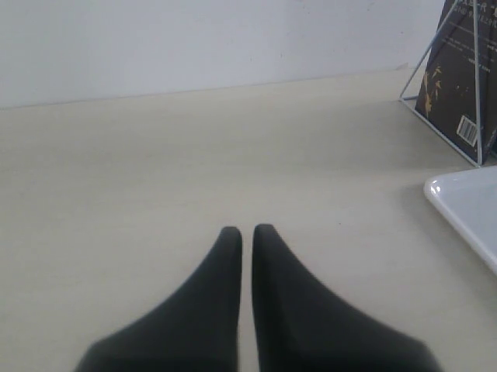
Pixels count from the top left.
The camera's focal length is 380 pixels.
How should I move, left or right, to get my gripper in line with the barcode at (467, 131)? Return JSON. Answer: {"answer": "right"}
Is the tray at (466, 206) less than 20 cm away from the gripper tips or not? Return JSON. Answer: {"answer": false}
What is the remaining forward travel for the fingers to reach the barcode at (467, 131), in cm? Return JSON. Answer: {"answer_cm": 35.2}
